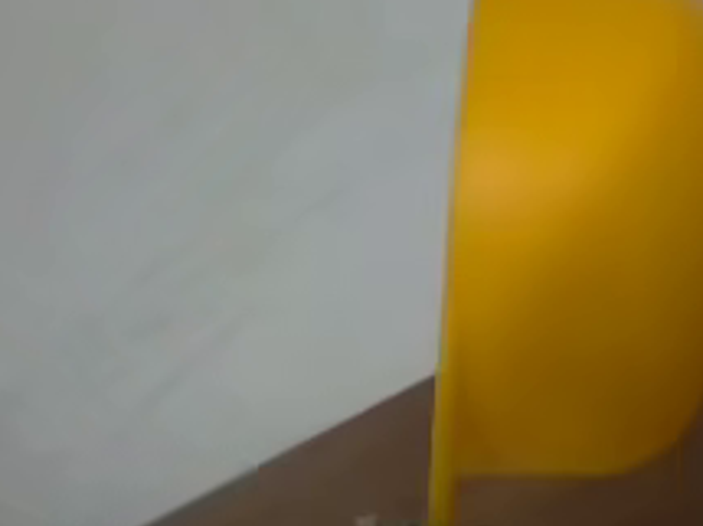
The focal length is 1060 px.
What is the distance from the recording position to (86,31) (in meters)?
0.457

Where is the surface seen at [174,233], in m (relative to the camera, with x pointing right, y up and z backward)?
(-0.085, 0.015, -0.533)

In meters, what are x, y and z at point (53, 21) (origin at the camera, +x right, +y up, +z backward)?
(-0.124, 0.103, -0.457)

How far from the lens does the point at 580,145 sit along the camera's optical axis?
10.0 cm

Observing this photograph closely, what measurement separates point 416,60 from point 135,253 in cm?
19.0

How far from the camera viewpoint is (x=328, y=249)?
52.4cm

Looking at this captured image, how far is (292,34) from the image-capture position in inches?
17.32

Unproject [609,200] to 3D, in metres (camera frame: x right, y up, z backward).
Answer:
(0.025, 0.006, -0.099)

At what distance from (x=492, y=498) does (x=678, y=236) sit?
1.315 feet

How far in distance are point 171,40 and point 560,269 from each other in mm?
378

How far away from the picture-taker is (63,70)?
473 millimetres

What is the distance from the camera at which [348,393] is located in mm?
601

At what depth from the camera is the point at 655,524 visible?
40.5cm

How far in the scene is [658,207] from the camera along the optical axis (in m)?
0.101

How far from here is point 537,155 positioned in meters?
0.100

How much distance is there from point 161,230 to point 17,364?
0.151 metres

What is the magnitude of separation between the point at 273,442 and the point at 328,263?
15.9 cm
